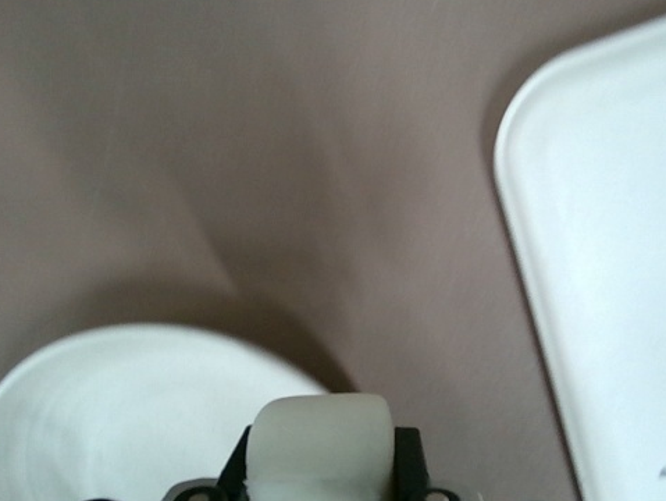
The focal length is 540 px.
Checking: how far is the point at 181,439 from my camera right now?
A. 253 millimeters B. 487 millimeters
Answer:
A.
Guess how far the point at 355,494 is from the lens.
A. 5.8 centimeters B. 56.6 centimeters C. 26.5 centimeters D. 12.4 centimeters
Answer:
D.
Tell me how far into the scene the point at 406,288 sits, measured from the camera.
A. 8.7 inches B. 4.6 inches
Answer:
A.
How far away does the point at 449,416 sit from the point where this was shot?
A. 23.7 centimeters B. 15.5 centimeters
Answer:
A.
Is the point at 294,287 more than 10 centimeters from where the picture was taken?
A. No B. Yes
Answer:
B.
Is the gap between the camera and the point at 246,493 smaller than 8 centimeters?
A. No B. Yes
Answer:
A.
